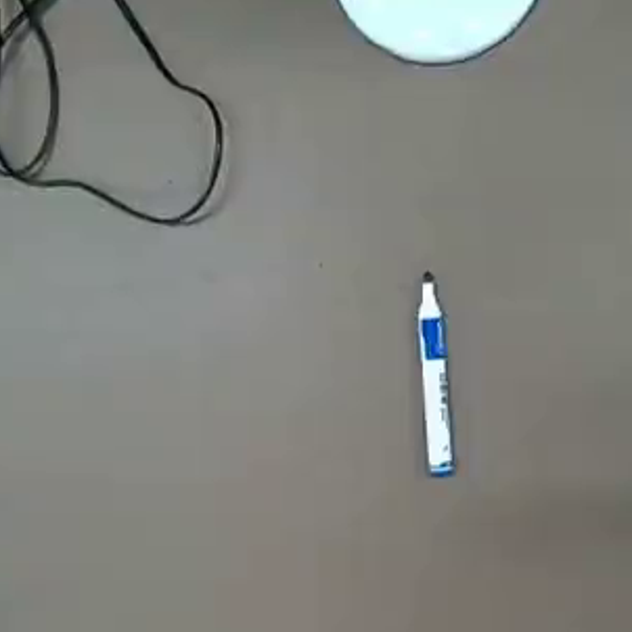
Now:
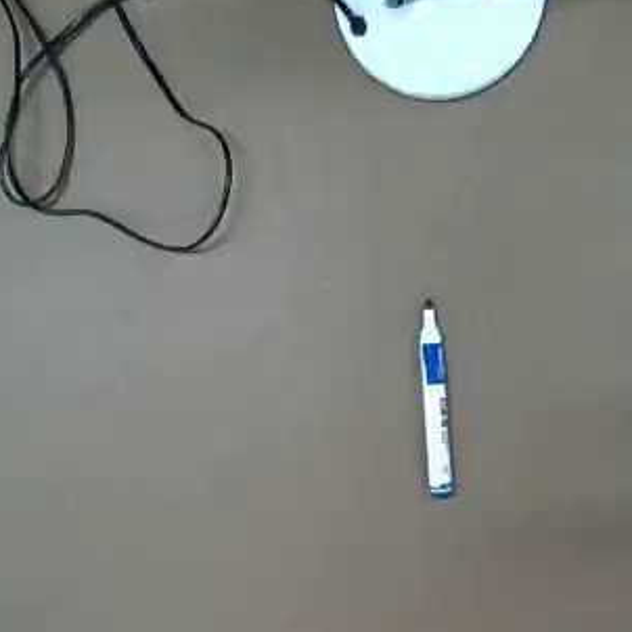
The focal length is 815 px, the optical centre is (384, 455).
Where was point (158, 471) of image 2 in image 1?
[150, 452]
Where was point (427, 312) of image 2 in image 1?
[426, 286]
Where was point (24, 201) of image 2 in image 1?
[6, 172]
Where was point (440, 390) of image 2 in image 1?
[439, 365]
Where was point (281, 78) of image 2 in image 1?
[273, 41]
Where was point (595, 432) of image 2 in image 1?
[599, 409]
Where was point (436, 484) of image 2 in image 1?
[435, 463]
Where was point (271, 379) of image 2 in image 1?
[265, 356]
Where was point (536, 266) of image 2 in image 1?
[539, 238]
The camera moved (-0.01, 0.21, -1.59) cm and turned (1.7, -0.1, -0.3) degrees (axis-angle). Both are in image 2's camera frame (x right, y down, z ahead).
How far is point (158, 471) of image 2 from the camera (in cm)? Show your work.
Match in image 1: (150, 452)
Lens distortion: small
Corrected for the turn = (150, 452) rotated by (-1.7, 0.1, 0.3) degrees = (151, 475)
Disparity in x = 151 - 158 = -7 px, too small to triangulate
Estimated depth ≈ 58.5 cm
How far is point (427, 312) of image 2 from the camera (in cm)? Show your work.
Match in image 1: (426, 286)
Lens distortion: small
Corrected for the turn = (426, 286) rotated by (-1.7, 0.1, 0.3) degrees = (428, 311)
Disparity in x = 428 - 427 = 1 px, too small to triangulate
Estimated depth ≈ 55.6 cm
